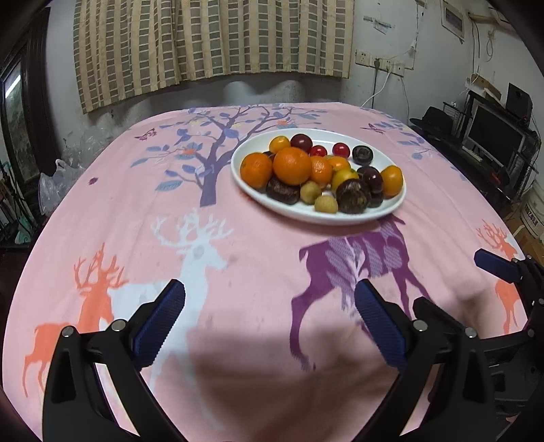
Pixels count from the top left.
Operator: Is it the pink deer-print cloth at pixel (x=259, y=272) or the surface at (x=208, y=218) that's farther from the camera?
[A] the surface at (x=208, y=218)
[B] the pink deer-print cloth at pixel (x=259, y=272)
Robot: A
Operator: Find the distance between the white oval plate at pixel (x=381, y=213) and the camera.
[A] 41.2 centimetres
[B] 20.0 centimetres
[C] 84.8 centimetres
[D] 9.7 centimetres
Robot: B
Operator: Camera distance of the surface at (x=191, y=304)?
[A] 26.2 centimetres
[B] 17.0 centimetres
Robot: B
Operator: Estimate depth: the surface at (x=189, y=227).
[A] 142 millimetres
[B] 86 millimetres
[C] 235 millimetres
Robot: C
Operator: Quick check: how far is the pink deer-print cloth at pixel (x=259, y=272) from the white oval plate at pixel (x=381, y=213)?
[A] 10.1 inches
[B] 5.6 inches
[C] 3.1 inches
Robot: B
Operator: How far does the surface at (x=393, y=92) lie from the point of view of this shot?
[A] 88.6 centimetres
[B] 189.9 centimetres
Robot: A
